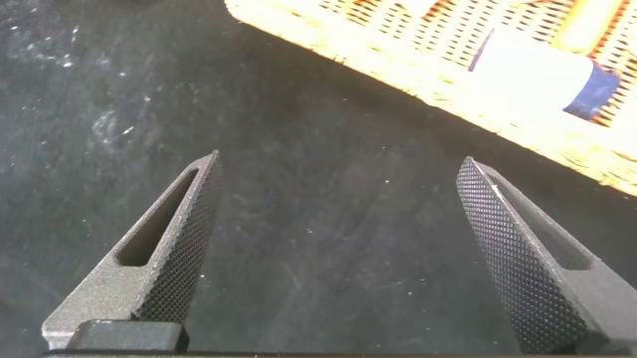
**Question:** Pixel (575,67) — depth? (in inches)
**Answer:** around 8.0 inches

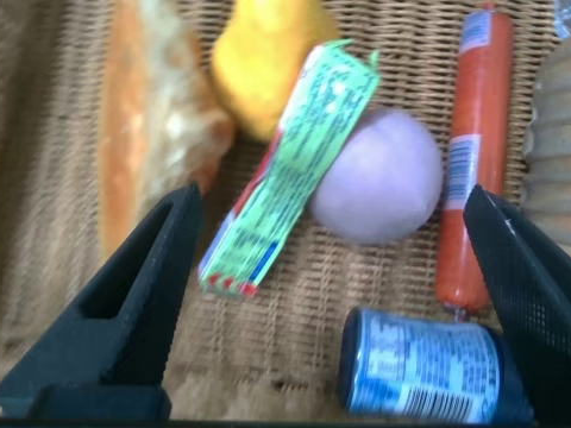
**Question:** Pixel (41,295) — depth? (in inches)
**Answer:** around 8.9 inches

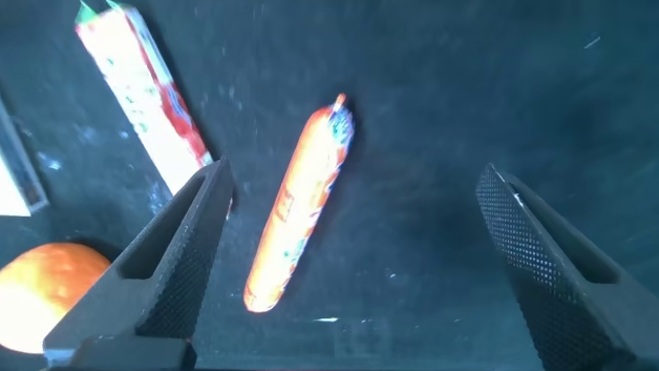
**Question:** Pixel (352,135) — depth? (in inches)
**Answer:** around 7.6 inches

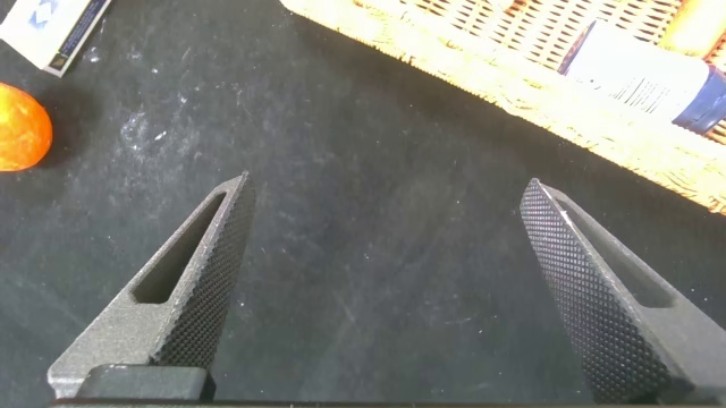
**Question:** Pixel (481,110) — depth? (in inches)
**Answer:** around 10.5 inches

